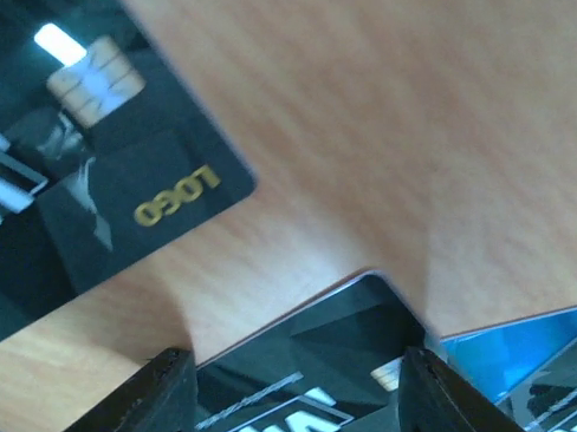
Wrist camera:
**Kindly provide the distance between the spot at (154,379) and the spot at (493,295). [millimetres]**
approx 65 millimetres

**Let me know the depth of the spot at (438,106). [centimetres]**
The spot at (438,106) sits about 7 centimetres away.

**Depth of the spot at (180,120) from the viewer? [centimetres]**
7 centimetres, roughly.

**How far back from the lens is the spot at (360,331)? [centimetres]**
Close to 9 centimetres.

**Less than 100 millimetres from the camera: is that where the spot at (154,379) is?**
Yes

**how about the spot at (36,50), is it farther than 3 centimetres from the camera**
Yes

